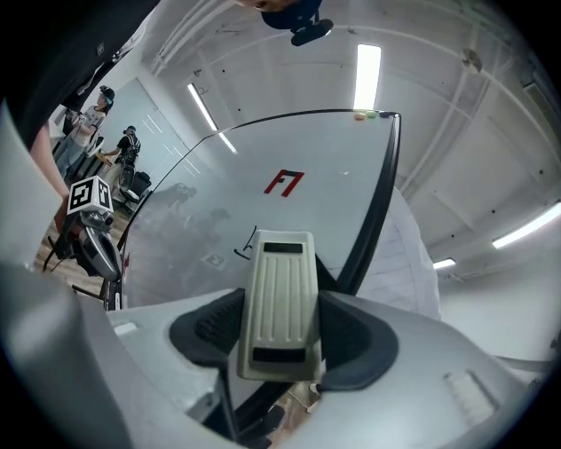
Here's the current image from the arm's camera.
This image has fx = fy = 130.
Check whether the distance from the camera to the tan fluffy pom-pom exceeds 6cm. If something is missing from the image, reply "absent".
absent
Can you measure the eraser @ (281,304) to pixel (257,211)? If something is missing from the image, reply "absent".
It's about 14.3cm.
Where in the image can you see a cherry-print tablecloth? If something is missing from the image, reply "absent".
absent
